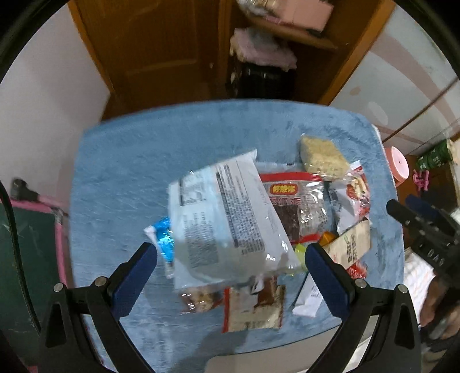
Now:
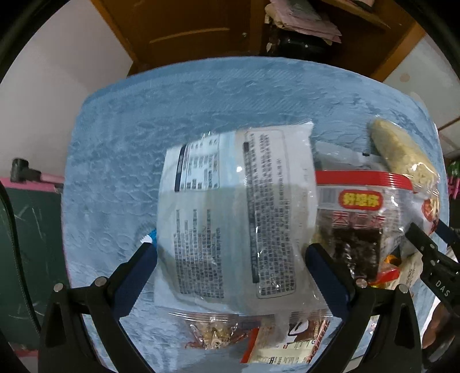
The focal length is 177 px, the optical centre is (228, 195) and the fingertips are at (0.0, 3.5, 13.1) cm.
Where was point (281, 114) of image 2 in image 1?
[231, 145]
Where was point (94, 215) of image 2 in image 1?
[100, 222]
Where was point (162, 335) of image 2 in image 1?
[157, 315]
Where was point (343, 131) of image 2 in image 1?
[277, 150]
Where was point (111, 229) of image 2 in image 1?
[116, 232]
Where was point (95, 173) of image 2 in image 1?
[101, 191]
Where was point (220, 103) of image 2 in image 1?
[190, 140]
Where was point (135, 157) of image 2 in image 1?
[134, 180]
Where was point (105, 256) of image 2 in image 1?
[110, 253]
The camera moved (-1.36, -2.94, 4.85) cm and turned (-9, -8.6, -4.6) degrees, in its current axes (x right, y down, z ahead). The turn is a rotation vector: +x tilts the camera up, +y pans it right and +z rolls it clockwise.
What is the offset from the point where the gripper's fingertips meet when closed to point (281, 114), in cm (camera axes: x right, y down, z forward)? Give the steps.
Match in image 1: (231, 145)
Lens distortion: too large to triangulate
Depth: about 20.4 cm
Right of the camera: about 6.8 cm
Down from the camera: about -10.5 cm
Offset = (right, down, depth) - fingertips = (6.8, -10.5, 20.4) - (0.0, 3.5, 13.1) = (6.8, -14.0, 7.3) cm
Would closing now pinch that exact spot? no
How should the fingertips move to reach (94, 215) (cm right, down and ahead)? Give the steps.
Match in image 1: (100, 222)
Lens distortion: too large to triangulate
Depth: about 21.8 cm
Right of the camera: about -21.0 cm
Down from the camera: about 3.1 cm
Offset = (right, down, depth) - fingertips = (-21.0, 3.1, 21.8) - (0.0, 3.5, 13.1) = (-21.0, -0.4, 8.7) cm
Would closing now pinch that exact spot? no
